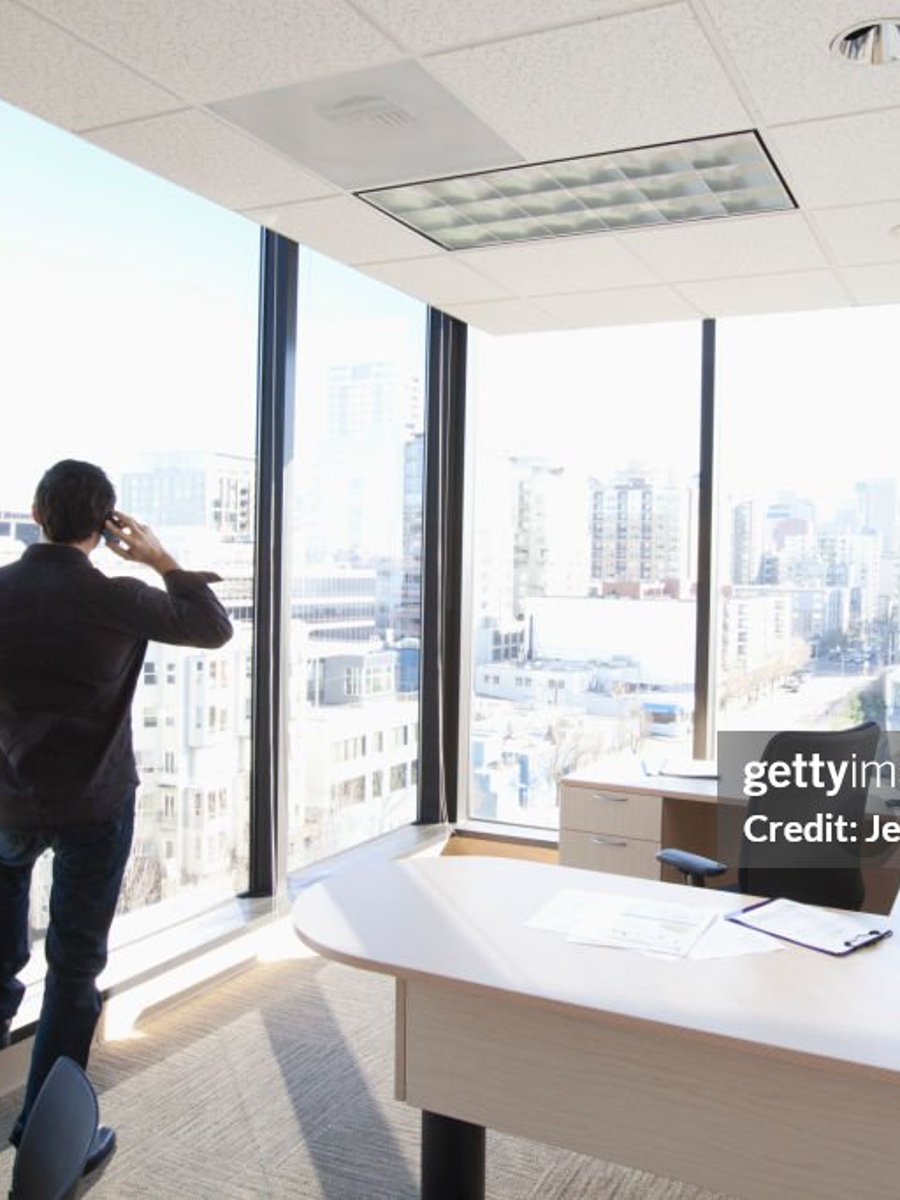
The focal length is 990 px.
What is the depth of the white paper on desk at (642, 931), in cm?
210.9
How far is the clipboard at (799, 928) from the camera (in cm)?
209.6
